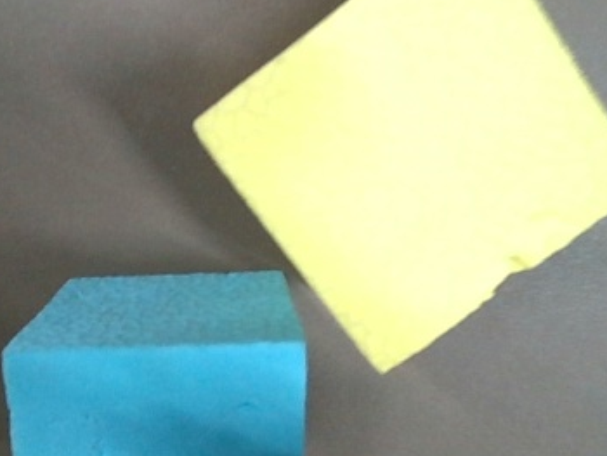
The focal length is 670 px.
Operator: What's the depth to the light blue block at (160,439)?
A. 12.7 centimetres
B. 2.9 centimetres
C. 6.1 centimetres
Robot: A
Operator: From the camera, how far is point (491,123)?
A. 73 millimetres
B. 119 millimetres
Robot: B
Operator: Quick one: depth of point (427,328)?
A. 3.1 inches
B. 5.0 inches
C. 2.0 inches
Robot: B
